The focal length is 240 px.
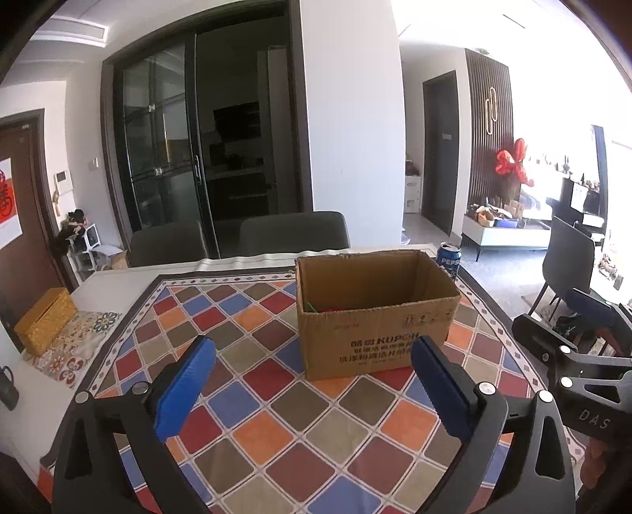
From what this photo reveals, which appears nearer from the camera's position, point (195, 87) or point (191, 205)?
point (195, 87)

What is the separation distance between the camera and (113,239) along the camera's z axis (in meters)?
1.507

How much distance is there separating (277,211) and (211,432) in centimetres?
161.1

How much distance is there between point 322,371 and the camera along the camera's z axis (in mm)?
351

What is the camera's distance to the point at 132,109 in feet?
3.725

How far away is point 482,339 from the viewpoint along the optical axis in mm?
394

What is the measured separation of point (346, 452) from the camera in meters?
0.253

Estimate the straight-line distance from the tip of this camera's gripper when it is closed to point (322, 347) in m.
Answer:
0.203

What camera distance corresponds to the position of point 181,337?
46.1cm

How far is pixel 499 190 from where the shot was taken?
205.9 cm

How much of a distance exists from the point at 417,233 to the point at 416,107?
2.015m

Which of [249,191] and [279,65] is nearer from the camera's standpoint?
[279,65]

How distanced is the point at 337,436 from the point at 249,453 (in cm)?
12.5

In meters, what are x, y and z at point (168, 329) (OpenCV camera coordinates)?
(-0.337, 0.141, 0.481)

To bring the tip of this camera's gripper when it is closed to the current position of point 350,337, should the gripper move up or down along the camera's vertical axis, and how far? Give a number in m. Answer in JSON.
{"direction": "down", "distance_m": 0.055}

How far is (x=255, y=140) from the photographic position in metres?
3.053

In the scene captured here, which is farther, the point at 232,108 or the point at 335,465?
the point at 232,108

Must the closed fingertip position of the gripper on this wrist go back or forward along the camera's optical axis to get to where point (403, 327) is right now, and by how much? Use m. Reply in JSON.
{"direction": "forward", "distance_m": 0.179}

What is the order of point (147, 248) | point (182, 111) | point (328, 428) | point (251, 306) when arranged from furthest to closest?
point (182, 111) > point (147, 248) > point (251, 306) > point (328, 428)

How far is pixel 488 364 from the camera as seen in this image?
338 millimetres

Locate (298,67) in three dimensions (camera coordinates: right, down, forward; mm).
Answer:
(-88, -1157, 1041)

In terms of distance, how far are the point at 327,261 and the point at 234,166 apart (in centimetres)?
335.8

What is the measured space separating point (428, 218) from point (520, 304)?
84.94 inches

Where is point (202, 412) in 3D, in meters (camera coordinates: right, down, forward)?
(-0.176, 0.228, 0.307)

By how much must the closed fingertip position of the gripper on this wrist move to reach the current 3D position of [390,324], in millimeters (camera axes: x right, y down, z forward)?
(102, 37, 174)

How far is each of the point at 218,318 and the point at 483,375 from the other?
55.8 centimetres

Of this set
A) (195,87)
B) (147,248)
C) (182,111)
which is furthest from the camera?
(182,111)
